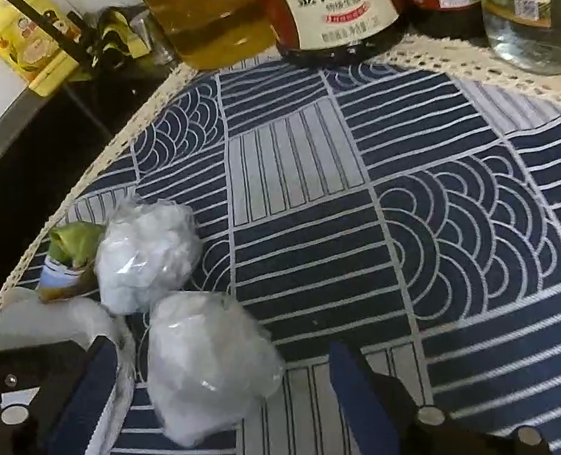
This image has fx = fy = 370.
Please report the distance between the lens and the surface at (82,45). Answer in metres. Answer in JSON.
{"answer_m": 0.518}
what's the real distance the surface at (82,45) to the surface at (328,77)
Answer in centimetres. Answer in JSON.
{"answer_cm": 51.1}
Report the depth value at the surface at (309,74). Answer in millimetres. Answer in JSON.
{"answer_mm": 240}
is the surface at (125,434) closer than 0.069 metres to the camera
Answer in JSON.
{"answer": false}
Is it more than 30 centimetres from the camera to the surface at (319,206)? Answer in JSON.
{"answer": false}
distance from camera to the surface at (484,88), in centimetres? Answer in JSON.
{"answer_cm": 17.4}
